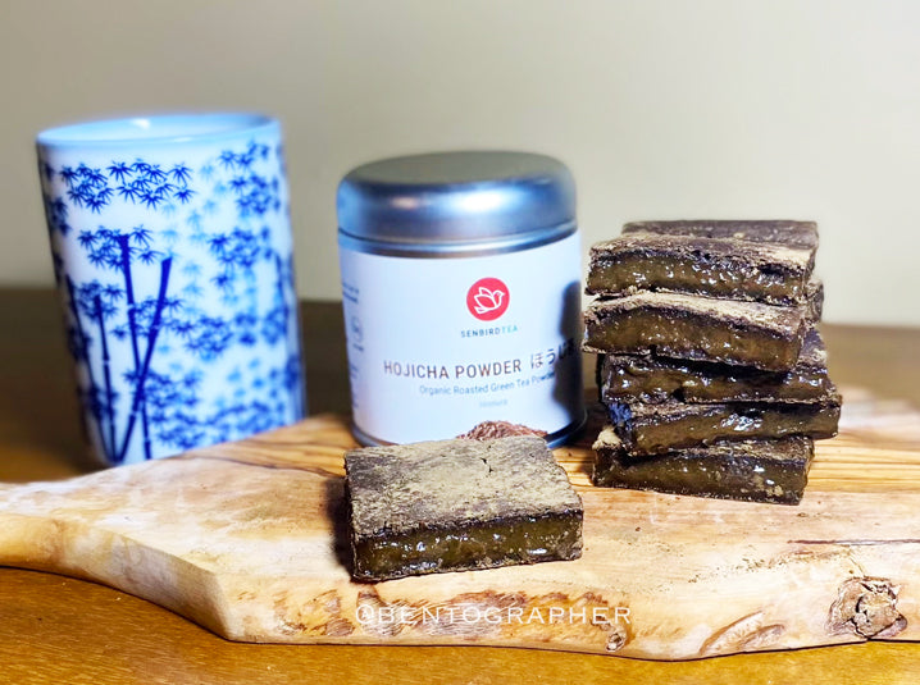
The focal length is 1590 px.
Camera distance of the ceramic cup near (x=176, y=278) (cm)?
43.7 centimetres
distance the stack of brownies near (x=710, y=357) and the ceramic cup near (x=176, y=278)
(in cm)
14.9 centimetres
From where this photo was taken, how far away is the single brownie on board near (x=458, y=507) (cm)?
36.9 centimetres
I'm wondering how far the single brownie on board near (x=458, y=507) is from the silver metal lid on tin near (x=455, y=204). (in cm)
8.1 centimetres
